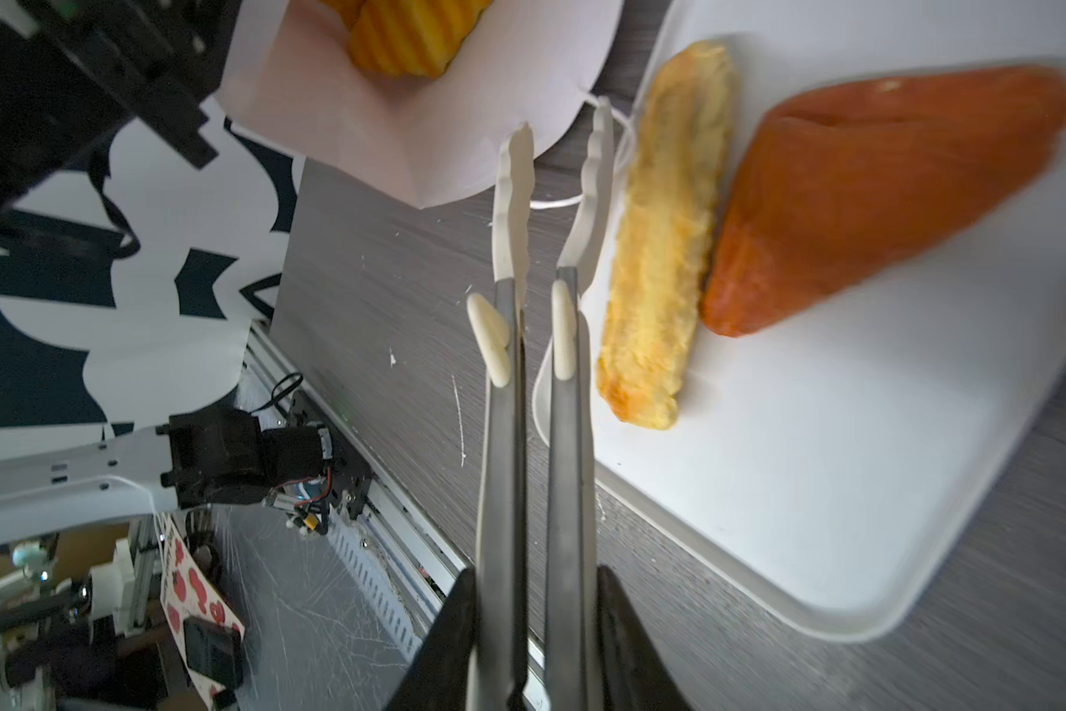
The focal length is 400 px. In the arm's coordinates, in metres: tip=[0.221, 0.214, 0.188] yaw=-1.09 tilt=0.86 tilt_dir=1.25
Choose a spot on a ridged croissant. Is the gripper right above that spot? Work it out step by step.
Ridged croissant: at (411, 37)
Spot straight below the gripper: (720, 479)
Offset right in the picture ≈ -0.209 m
Offset up in the picture ≈ 0.328 m
Picture right, in the arm's axes = (cos(yaw), sin(yaw)) = (cos(-1.09), sin(-1.09)) = (0.462, -0.887)
Picture up, in the arm's axes = (-sin(yaw), cos(yaw)) = (0.887, 0.462)
Move = offset right * picture right + offset up * picture up = -0.209 * (0.462, -0.887) + 0.328 * (0.887, 0.462) = (0.194, 0.337) m
New position = tip + move = (0.221, 0.214) + (0.194, 0.337) = (0.415, 0.551) m
Distance to move = sqrt(0.194^2 + 0.337^2) = 0.389 m
Lined up (within 0.02 m)? 0.389 >= 0.02, so no
